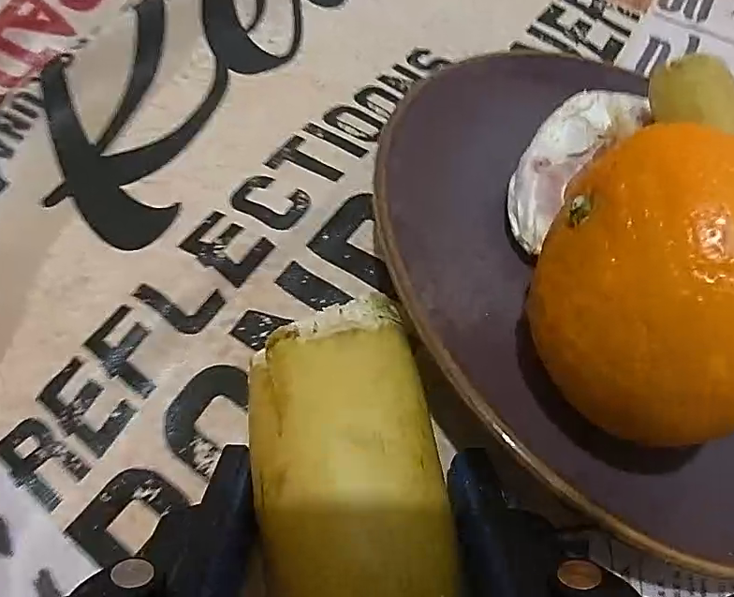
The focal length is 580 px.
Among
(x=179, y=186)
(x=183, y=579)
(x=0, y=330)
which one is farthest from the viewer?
(x=179, y=186)

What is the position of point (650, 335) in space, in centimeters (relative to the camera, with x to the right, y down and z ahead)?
(4.8, 0.6, 8.9)

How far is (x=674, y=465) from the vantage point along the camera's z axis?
119 millimetres

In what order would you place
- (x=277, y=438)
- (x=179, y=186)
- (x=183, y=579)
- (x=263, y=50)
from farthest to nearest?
(x=263, y=50) → (x=179, y=186) → (x=277, y=438) → (x=183, y=579)

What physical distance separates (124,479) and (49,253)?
72mm

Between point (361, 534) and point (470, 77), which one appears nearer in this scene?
point (361, 534)

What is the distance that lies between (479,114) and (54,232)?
0.133 meters

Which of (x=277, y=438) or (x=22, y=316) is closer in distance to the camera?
(x=277, y=438)

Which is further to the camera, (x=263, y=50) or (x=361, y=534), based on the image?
(x=263, y=50)

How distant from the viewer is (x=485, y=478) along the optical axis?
103mm

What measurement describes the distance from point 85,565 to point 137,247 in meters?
0.085

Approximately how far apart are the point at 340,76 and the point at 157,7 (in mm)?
76

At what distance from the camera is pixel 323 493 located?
0.094 metres

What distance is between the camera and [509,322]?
0.132 m

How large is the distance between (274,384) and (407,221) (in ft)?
0.168

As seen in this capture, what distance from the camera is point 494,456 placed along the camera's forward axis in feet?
0.416

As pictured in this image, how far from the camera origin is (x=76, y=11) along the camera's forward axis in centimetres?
20.7

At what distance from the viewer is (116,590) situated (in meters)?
0.068

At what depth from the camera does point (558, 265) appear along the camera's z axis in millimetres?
105

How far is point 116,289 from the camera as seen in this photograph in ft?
0.473

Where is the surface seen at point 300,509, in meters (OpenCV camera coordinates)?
(-0.011, 0.036, 0.094)

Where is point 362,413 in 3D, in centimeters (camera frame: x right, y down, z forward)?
(-0.1, 2.0, 10.1)

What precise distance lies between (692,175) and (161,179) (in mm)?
141
